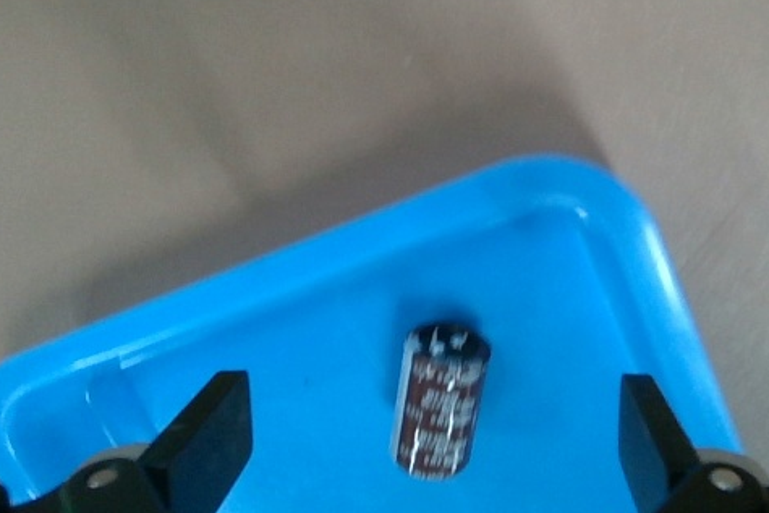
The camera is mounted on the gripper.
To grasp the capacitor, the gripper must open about 3 cm.
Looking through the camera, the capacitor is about 20 cm away.
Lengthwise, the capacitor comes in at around 5 cm.
